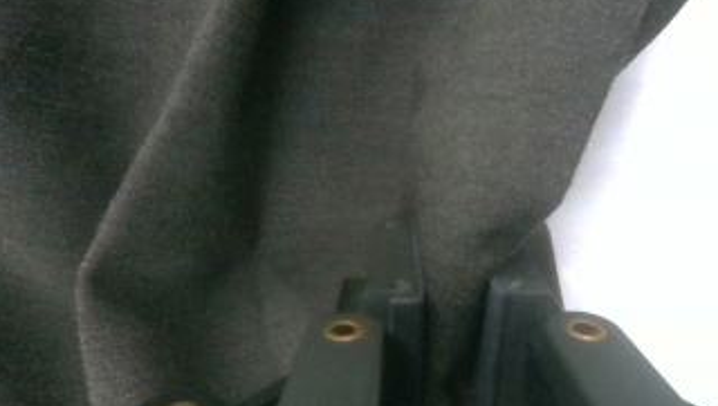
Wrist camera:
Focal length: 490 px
The range from the camera to point (32,283) is 6.8 inches.
Measured point to point, point (277,328) and point (84,106) are 3.8 inches apart.
Seen from the camera, of point (84,106) and point (638,225) the further one is point (84,106).
The vector from point (200,362) to point (196,19) has a length of 4.2 inches.
The distance between the lens and point (196,19) is 6.2 inches.
From the viewpoint of this photo, point (200,362) is 5.9 inches away.
The distance between the camera and point (402,28) comes out to 5.3 inches.
